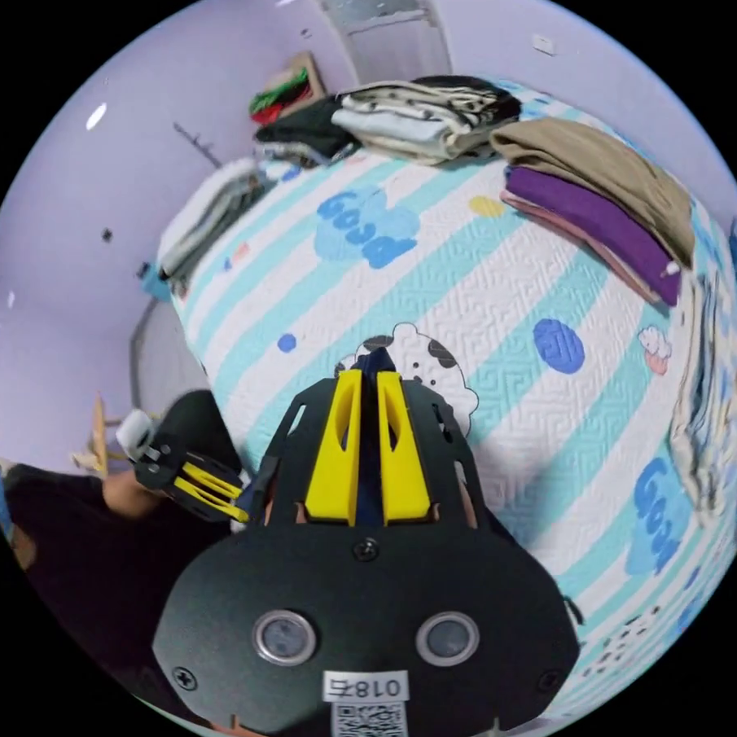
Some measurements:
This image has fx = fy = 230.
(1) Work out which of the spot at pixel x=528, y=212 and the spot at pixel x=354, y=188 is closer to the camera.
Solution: spot at pixel x=528, y=212
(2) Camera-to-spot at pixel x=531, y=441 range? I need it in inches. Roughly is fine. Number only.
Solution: 9
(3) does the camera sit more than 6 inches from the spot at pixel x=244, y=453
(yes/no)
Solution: yes
